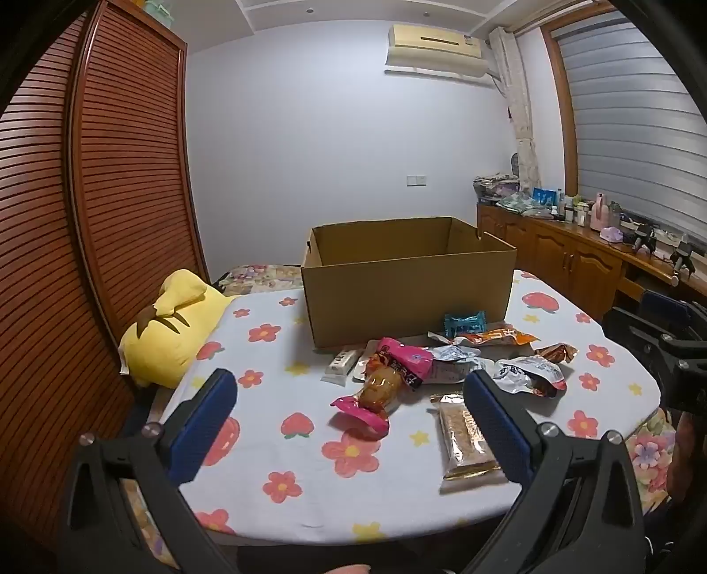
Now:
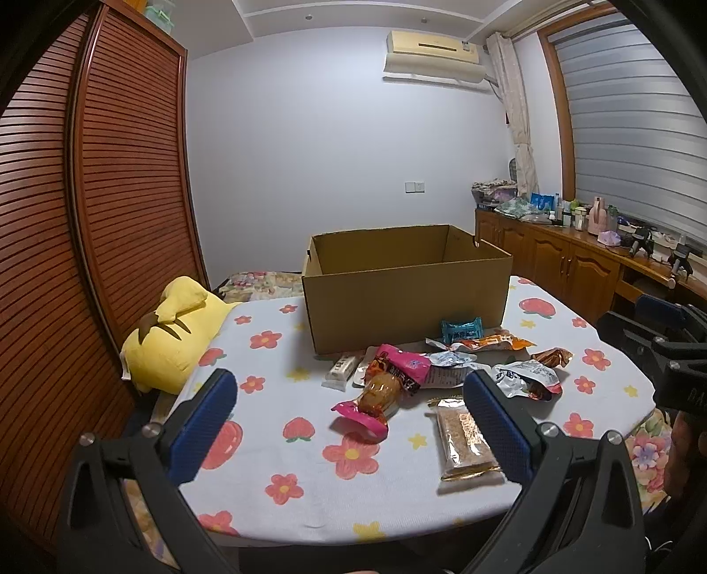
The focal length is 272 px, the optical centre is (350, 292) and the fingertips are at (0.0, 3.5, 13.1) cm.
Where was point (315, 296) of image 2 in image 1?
[315, 289]
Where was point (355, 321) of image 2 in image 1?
[356, 314]
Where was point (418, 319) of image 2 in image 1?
[420, 313]
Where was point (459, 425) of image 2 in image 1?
[462, 422]
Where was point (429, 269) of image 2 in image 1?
[432, 261]
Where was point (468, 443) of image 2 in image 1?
[472, 441]
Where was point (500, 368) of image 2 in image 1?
[504, 364]
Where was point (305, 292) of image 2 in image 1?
[304, 285]
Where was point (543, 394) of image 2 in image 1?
[547, 390]
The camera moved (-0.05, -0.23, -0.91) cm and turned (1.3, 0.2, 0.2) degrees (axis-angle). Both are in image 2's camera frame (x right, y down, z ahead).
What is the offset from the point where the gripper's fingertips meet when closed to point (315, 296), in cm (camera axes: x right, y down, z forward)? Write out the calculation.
Same point in image 1: (315, 289)
Lens distortion: small
With the camera's turn undone = (315, 289) rotated by (-1.3, -0.2, -0.2) degrees = (314, 295)
Disparity in x = 314 − 315 = -1 px, too small to triangulate
Depth by eye ≈ 34.7 cm
Right of the camera = (x − centre x) × depth / focal length = (315 − 350) × 34.7 / 272 = -4.5 cm
Down from the camera = (y − centre y) × depth / focal length = (296 − 292) × 34.7 / 272 = 0.5 cm
From the fingertips = (right, down, depth) − fingertips = (-4.5, 0.5, 34.7) − (0.0, 3.5, 13.1) = (-4.5, -3.0, 21.6) cm
Would the fingertips close on that exact spot? no
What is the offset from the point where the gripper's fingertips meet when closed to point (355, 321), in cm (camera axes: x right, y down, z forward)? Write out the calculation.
Same point in image 1: (356, 314)
Lens distortion: small
With the camera's turn undone = (356, 314) rotated by (-1.3, -0.2, -0.2) degrees = (355, 320)
Disparity in y = 320 − 321 = -1 px, too small to triangulate
Depth by eye ≈ 36.9 cm
Right of the camera = (x − centre x) × depth / focal length = (355 − 350) × 36.9 / 272 = 0.7 cm
Down from the camera = (y − centre y) × depth / focal length = (321 − 292) × 36.9 / 272 = 3.9 cm
From the fingertips = (right, down, depth) − fingertips = (0.7, 3.9, 36.9) − (0.0, 3.5, 13.1) = (0.7, 0.4, 23.8) cm
Would the fingertips close on that exact spot? no
